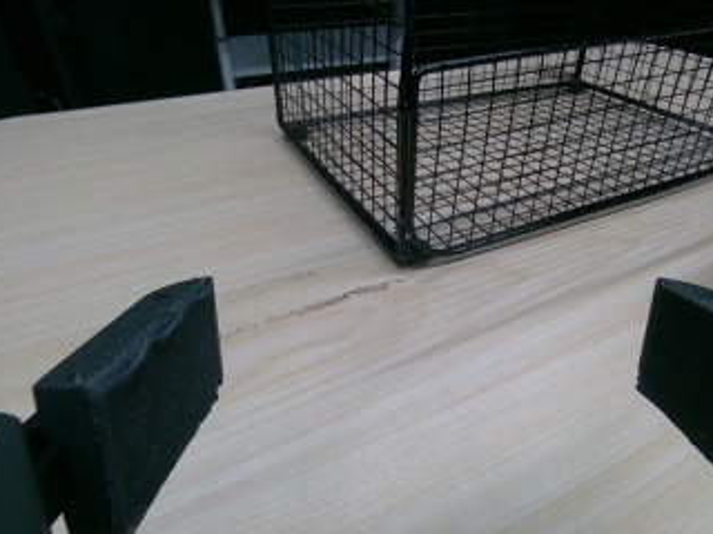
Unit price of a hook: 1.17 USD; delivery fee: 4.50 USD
Query: Between the surface at (506, 508) and the surface at (217, 32), how much farther out is the latter in centimetres? A rough figure will do. Reply in plain English.
Result: It's 155 centimeters farther away.
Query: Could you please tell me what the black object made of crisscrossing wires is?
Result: A wire mesh basket
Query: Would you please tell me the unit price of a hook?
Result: The unit price of a hook is 1.17 USD.
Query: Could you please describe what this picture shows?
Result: A black wire mesh basket sits on a light wooden surface, with two dark gripper fingers visible at the left and right edges.
Query: From this vantage point, how far off is the faint scratch at (335, 299) in centimetres? A rough figure will do. Reply in plain English.
Result: I'd say 23 centimeters.
